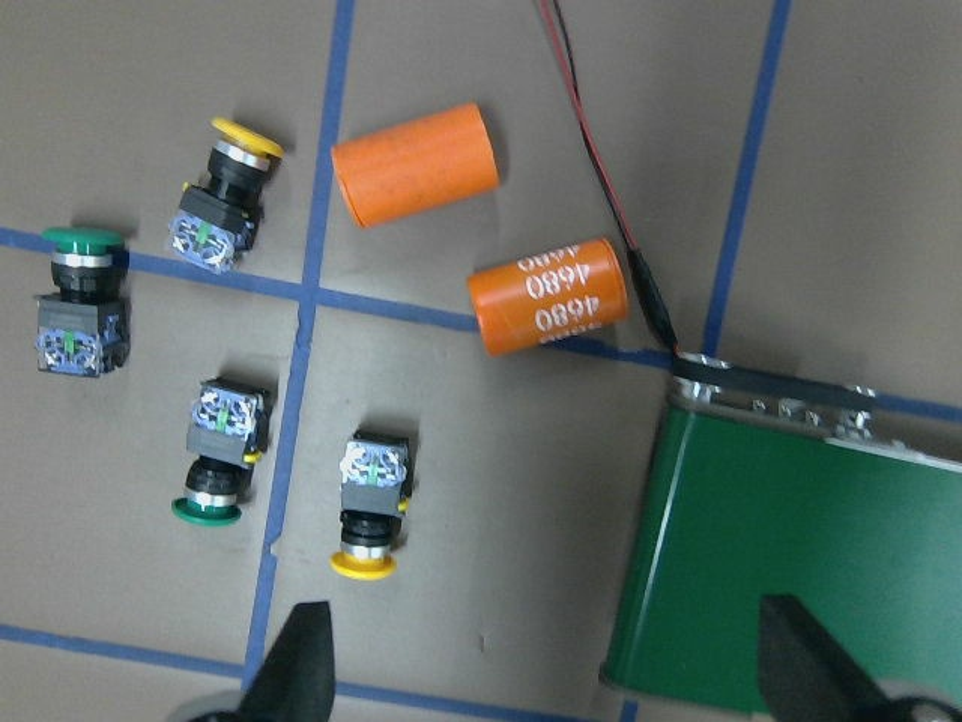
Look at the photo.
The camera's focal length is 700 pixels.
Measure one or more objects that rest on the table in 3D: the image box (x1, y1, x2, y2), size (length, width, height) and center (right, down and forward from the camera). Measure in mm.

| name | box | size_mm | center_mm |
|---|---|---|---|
| green push button switch | [42, 227, 123, 256] | [33, 14, 36] | [-214, -66, 383] |
| green push button switch | [171, 498, 242, 526] | [35, 8, 38] | [-157, 84, 404] |

